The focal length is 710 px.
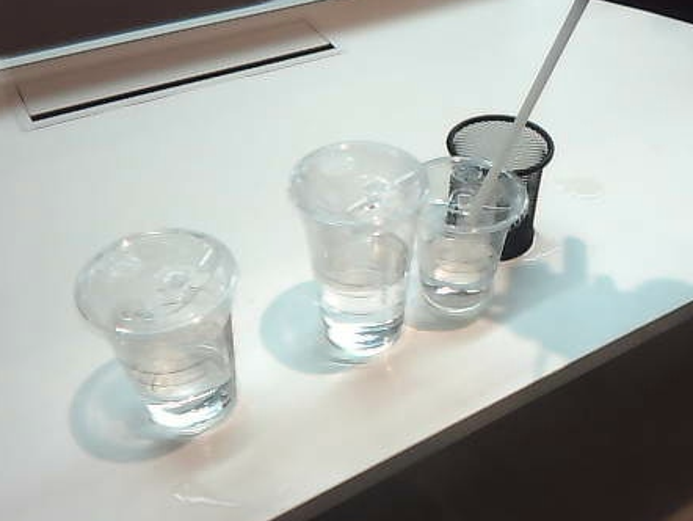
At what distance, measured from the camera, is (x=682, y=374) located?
1434mm

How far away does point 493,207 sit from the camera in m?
0.522

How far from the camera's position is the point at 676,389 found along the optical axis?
1.407m

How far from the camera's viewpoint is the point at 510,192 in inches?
20.86

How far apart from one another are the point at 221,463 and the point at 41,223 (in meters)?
0.333

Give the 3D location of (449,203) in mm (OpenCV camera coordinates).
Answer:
(77, -43, 528)

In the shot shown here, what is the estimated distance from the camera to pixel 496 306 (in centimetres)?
59.8

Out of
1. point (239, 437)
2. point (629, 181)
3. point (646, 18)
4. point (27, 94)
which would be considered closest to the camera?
point (239, 437)

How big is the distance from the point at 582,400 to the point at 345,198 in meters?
1.084

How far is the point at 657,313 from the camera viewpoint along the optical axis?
1.924 feet

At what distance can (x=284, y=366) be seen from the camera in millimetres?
559

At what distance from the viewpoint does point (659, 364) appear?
145.8 cm

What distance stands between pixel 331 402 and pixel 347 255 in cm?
12.1

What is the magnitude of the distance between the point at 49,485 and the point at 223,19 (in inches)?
28.39

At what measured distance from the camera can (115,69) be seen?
3.021 ft

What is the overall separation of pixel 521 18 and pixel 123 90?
1.815ft

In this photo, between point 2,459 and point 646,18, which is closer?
point 2,459

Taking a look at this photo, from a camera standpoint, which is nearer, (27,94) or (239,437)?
(239,437)

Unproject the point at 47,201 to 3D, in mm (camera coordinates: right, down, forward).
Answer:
(-289, -57, 724)

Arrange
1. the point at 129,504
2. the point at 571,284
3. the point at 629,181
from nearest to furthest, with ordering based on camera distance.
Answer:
1. the point at 129,504
2. the point at 571,284
3. the point at 629,181

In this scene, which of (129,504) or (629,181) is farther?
(629,181)

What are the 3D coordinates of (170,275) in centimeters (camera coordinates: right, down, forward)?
(-11.1, 1.0, 46.0)

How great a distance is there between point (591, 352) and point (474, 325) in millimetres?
97
